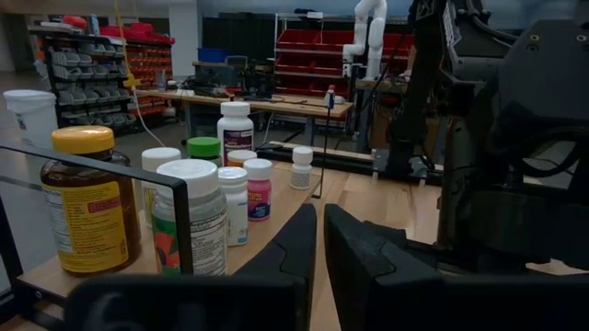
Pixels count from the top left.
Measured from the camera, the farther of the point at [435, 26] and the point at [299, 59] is the point at [299, 59].
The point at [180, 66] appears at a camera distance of 4.53 m.
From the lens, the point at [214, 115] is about 3.02 m away.
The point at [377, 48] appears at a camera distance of 2.17 m.
